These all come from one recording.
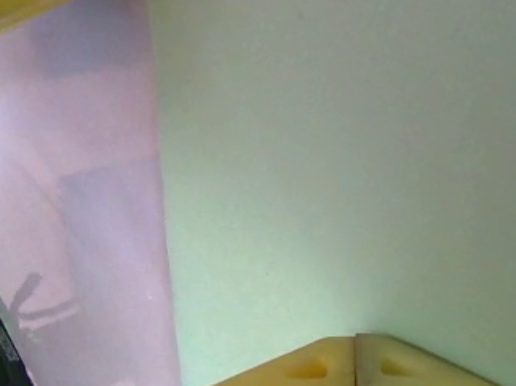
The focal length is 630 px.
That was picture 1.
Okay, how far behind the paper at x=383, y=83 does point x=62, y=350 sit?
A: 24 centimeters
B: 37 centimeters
A: 24 centimeters
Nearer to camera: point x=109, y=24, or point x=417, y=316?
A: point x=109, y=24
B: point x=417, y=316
B: point x=417, y=316
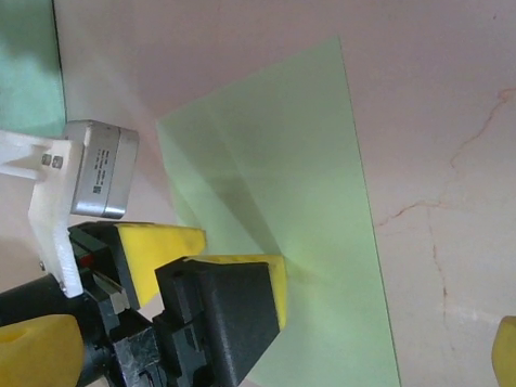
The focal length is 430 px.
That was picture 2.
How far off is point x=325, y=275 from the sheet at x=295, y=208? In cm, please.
4 centimeters.
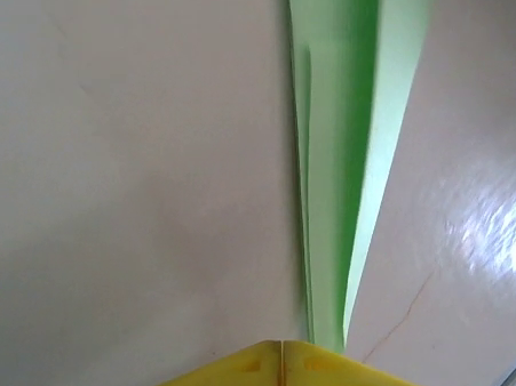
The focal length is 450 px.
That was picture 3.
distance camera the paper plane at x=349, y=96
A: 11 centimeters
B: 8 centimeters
A: 11 centimeters
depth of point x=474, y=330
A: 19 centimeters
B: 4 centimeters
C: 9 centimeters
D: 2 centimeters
A: 19 centimeters
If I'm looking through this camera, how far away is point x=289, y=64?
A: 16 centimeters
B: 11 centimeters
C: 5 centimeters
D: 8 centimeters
B: 11 centimeters
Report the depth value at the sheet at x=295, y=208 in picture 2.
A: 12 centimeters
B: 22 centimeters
B: 22 centimeters
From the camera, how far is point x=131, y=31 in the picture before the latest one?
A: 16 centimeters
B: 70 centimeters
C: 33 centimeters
C: 33 centimeters
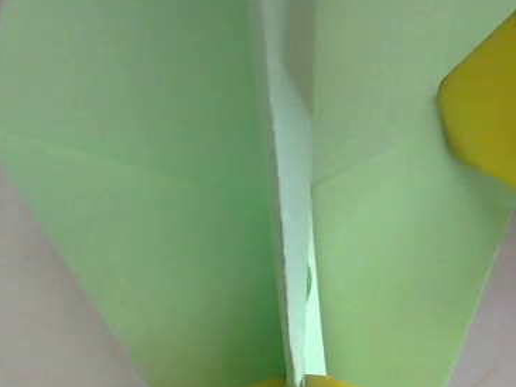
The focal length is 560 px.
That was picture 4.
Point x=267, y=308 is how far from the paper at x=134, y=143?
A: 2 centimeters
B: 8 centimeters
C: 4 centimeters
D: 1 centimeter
C: 4 centimeters
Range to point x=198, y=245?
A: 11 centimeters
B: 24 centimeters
A: 11 centimeters
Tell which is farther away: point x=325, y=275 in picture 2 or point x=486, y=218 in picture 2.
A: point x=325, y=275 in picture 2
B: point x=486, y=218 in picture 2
A: point x=325, y=275 in picture 2
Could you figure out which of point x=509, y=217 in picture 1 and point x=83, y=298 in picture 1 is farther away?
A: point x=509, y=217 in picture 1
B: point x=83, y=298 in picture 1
B: point x=83, y=298 in picture 1
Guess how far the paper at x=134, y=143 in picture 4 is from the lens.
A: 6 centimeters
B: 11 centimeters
B: 11 centimeters
